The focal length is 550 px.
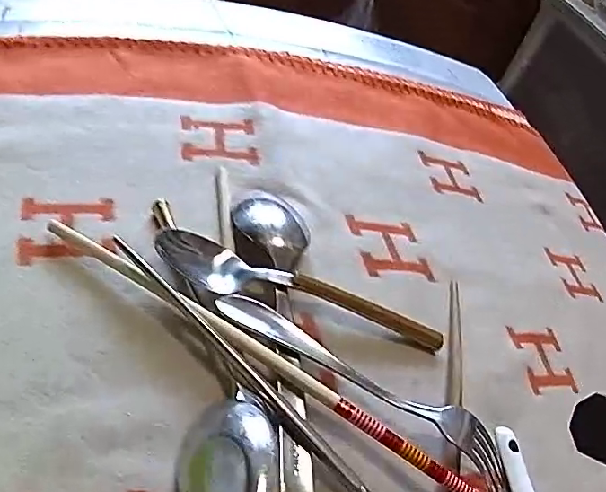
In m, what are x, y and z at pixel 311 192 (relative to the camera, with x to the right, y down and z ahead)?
(0.005, -0.031, 0.322)

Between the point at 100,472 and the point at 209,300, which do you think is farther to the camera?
the point at 209,300

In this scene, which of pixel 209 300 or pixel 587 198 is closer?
pixel 209 300

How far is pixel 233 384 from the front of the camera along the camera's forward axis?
213 millimetres

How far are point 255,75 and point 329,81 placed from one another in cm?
6.8

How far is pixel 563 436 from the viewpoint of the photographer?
0.897 ft

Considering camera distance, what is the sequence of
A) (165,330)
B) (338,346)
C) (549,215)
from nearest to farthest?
1. (165,330)
2. (338,346)
3. (549,215)

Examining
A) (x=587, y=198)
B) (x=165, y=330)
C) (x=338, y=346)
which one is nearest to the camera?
(x=165, y=330)

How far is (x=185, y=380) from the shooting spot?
0.211m

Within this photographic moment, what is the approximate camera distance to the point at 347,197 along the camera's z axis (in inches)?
13.08

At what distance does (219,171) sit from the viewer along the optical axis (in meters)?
0.304

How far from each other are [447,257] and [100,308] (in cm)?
20.7

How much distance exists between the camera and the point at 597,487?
0.261 metres

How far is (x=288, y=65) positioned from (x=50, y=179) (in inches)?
9.05

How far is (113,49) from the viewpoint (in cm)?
37.0

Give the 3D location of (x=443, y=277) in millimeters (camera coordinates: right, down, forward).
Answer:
(82, 15, 316)

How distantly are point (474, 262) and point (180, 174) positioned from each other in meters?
0.184

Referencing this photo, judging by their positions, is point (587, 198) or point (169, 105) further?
point (587, 198)

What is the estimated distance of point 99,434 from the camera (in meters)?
0.182

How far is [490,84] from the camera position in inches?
24.00

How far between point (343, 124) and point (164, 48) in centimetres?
13.9

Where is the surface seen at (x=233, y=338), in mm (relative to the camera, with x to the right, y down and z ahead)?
(-28, 37, 220)

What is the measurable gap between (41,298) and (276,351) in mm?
102
